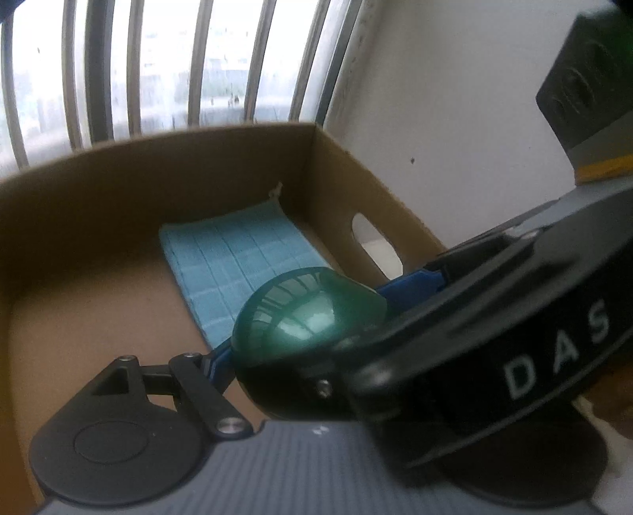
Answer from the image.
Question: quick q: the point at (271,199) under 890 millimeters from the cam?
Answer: yes

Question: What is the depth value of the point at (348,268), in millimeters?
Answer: 343 millimeters

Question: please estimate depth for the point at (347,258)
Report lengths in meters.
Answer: 0.343 meters

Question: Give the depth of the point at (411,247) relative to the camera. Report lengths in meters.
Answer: 0.265 meters

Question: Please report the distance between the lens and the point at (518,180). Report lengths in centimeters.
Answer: 50.8 centimeters

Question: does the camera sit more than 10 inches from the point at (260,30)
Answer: yes

